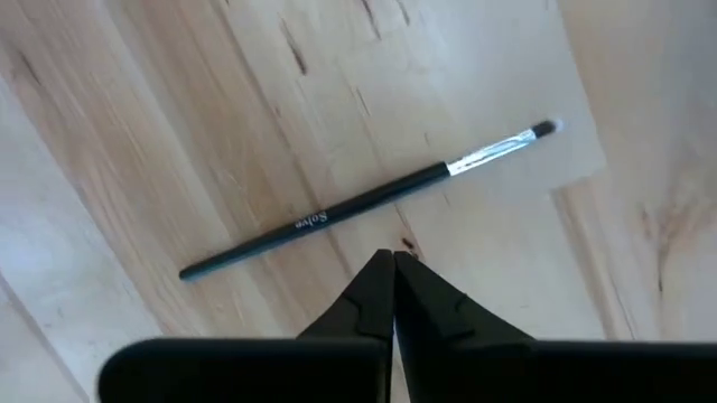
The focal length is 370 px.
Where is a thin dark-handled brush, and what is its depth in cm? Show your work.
Position in the image: (369, 204)
Edge pixels: (179, 276), (559, 124)
Size in pixels = sqrt((559 - 179)^2 + (276 - 124)^2) = 409 px
Physical size: about 14.3 cm
Distance from the camera = focal length * physical size / size in pixels = 370 * 14.3 / 409 = 12.9 cm
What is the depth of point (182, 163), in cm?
12.6
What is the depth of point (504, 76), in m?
0.12
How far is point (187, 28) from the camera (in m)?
0.12
